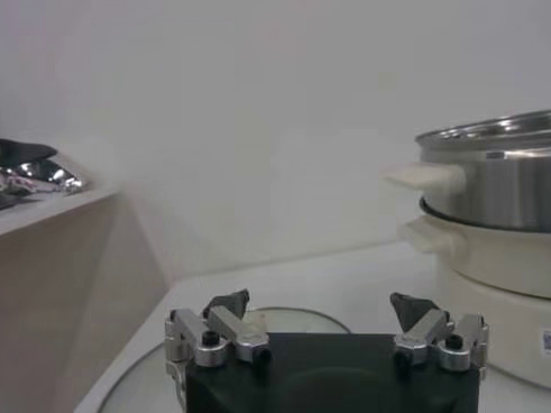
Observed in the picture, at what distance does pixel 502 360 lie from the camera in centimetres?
31.1

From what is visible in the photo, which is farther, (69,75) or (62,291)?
(62,291)

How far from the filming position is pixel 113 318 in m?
0.811

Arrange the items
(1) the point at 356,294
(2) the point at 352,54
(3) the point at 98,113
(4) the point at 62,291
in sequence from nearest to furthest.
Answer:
1. (1) the point at 356,294
2. (2) the point at 352,54
3. (3) the point at 98,113
4. (4) the point at 62,291

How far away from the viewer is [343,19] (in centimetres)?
64.3

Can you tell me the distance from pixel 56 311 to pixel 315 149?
64.0 centimetres

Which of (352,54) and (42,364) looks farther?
(42,364)

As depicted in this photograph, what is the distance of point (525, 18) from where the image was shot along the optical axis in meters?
0.611

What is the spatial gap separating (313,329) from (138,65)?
1.809ft

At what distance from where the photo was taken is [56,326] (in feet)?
2.703

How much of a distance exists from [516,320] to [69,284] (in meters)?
0.810

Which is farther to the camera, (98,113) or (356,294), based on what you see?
(98,113)

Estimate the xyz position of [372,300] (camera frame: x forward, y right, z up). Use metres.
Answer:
(0.520, 0.139, -0.135)

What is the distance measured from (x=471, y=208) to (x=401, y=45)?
1.508 ft

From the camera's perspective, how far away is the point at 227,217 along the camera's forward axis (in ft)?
2.418

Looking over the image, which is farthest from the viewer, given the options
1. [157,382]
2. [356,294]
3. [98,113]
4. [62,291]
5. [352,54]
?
[62,291]

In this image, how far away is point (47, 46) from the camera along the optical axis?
694 mm

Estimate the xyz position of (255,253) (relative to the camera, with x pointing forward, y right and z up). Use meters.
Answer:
(0.747, -0.038, -0.093)

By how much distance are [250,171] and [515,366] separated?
1.730 feet

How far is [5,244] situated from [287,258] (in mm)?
564

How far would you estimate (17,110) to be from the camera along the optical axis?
722mm

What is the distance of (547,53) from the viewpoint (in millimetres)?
617

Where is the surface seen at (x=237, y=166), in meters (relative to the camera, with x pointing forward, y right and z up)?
(0.714, -0.071, 0.076)
